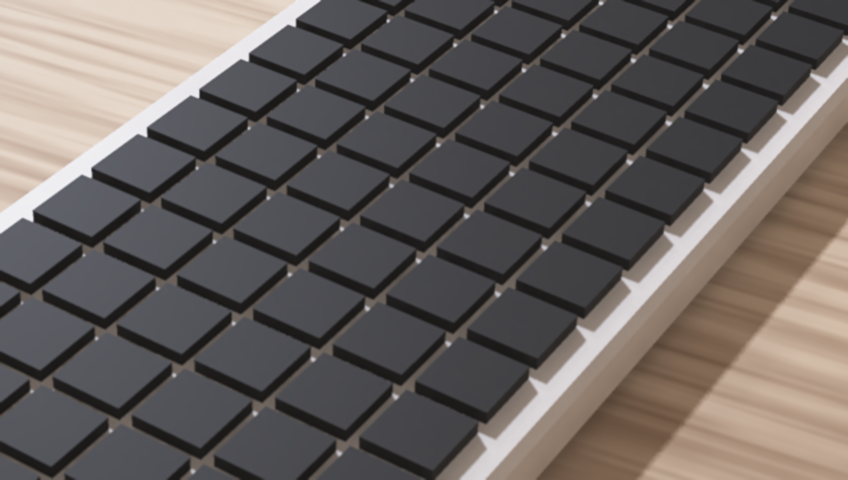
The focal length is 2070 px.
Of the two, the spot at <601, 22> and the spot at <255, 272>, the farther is the spot at <601, 22>.
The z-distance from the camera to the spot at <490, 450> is 38 cm.
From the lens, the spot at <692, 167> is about 45 cm away.
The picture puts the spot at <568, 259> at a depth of 43 cm.
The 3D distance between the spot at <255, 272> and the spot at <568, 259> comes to 6 cm.
